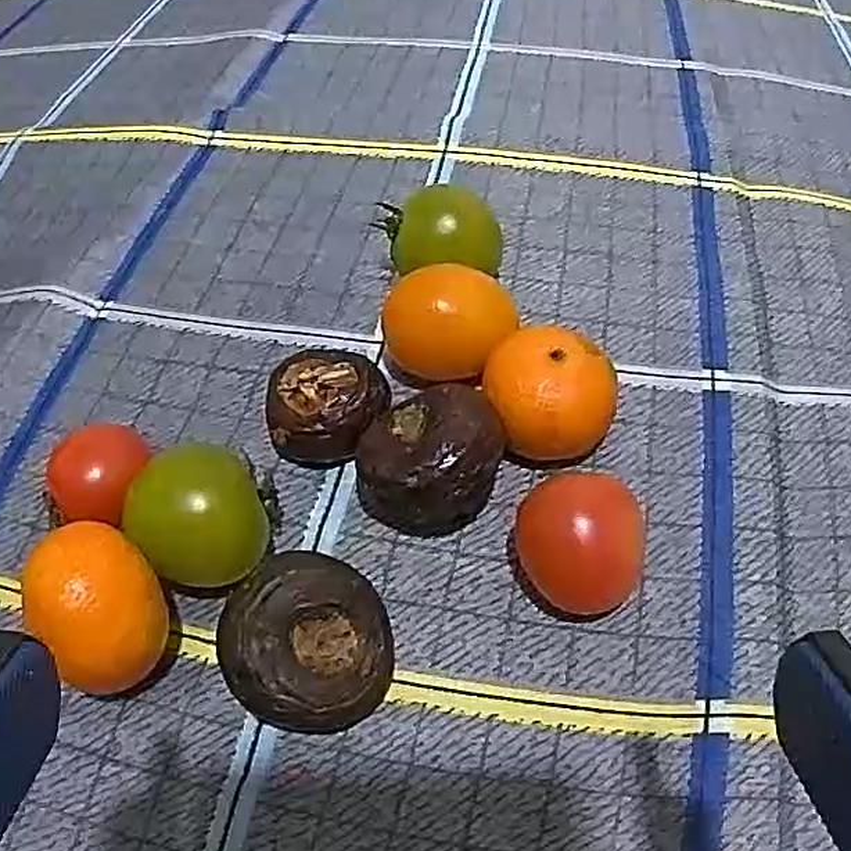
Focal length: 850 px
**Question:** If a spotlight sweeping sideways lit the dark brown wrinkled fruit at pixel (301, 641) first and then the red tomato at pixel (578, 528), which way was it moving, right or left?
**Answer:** Right

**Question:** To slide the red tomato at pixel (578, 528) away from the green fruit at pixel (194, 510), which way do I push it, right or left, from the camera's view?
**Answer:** Right

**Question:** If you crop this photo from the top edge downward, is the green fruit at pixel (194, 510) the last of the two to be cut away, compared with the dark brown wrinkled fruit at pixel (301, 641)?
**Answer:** No

